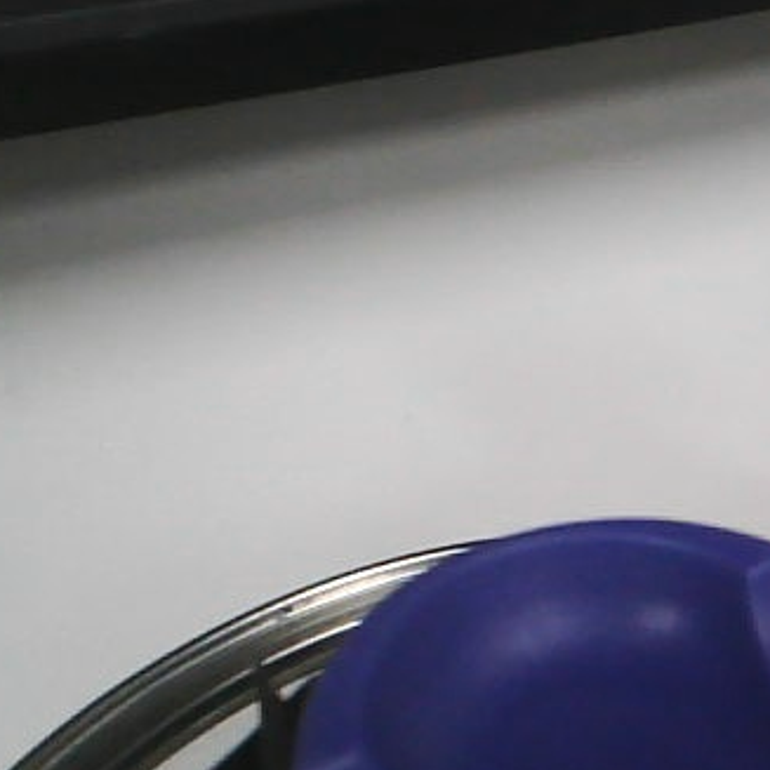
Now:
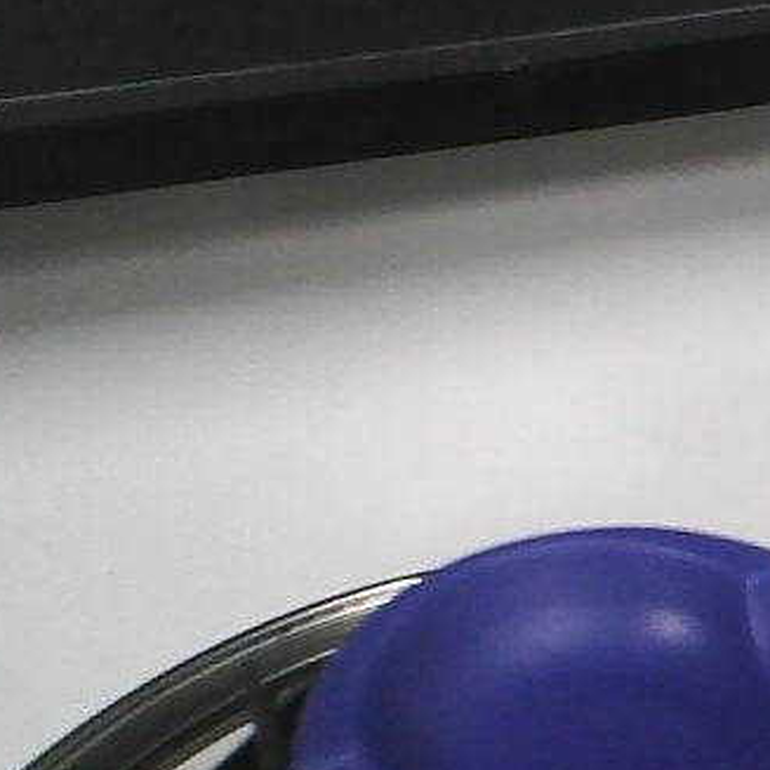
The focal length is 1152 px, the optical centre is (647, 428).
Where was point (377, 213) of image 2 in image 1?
[40, 196]
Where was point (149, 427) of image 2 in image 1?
out of view
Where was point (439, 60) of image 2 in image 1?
[66, 23]
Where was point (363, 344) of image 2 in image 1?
[40, 341]
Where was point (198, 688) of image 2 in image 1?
moved
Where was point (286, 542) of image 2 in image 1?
out of view
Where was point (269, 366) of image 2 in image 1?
out of view
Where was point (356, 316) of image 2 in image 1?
[28, 311]
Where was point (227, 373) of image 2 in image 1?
out of view
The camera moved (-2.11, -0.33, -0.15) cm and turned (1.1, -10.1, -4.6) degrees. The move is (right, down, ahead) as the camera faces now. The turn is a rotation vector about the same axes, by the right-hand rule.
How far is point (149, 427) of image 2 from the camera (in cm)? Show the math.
In image 1: out of view, so can't triangulate
Depth ≈ 34.5 cm
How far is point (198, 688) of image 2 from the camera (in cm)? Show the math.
In image 1: it moved, so can't triangulate
Depth ≈ 18.5 cm
